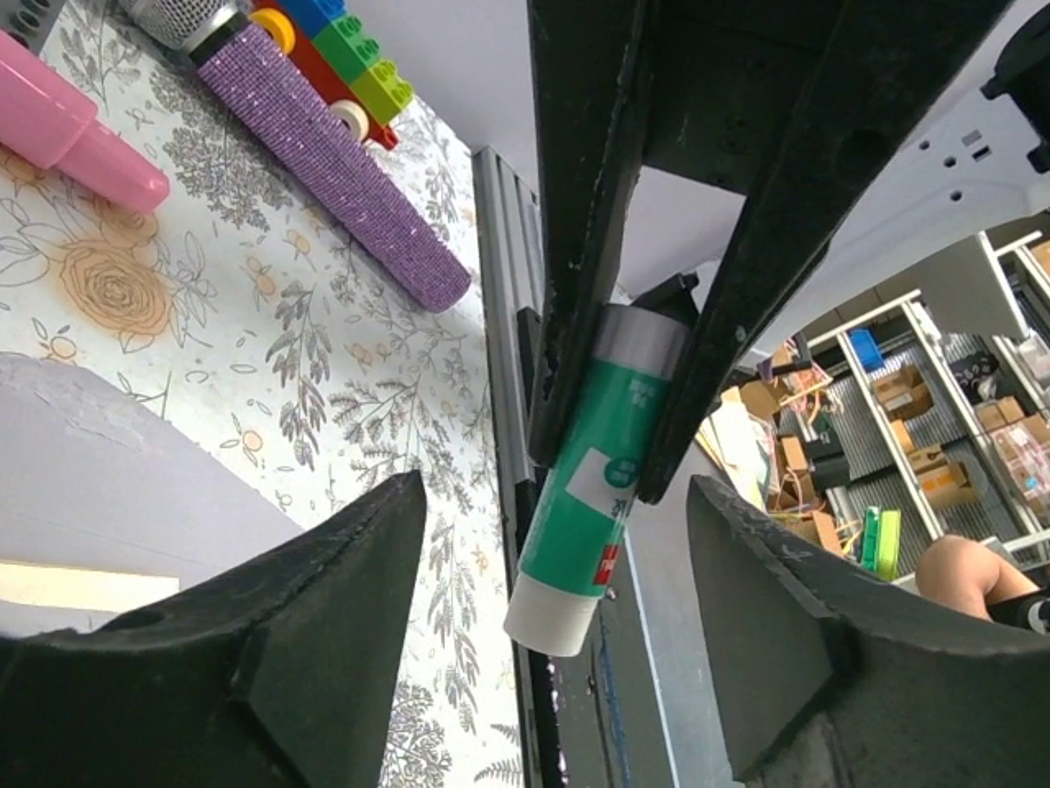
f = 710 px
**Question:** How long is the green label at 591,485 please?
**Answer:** 0.046 m

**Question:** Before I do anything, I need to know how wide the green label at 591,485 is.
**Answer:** 0.017 m

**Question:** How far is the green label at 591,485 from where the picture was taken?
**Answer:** 0.143 m

